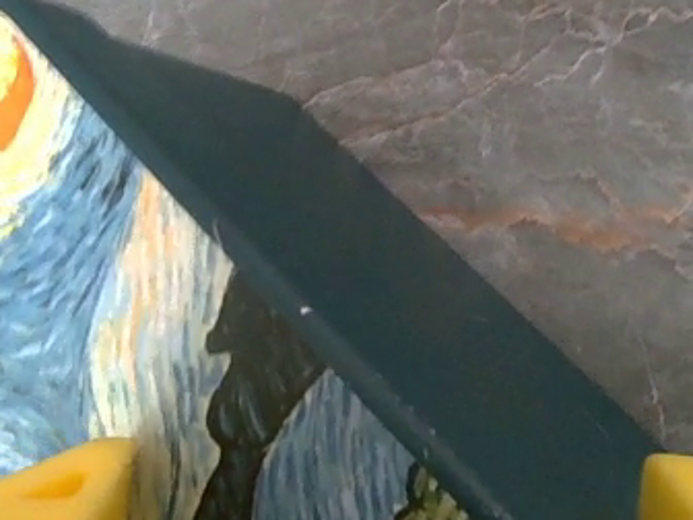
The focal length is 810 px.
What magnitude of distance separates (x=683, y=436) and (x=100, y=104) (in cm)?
10.9

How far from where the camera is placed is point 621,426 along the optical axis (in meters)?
0.13

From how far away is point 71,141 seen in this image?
0.329 ft

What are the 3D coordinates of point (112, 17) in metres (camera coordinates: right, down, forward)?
(-0.057, -0.059, 0.194)

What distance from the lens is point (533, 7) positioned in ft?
0.49

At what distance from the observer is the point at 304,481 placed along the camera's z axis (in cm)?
8.6

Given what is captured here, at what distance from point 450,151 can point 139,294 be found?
80 mm

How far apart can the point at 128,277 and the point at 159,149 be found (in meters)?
0.01

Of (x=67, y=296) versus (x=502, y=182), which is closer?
(x=67, y=296)

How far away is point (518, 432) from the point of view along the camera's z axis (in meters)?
0.10

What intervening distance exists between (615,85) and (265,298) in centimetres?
8.7

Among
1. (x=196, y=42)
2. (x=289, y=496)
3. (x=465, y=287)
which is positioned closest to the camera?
(x=289, y=496)

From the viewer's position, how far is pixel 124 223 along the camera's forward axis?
0.10m

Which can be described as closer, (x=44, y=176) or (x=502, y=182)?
(x=44, y=176)

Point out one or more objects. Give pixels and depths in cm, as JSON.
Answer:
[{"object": "box", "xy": [7, 320], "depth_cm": 10.4}]

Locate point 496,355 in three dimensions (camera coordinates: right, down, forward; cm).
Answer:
(2.2, 1.4, 11.8)

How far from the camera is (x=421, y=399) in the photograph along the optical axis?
0.09 meters

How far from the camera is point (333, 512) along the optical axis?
85 millimetres
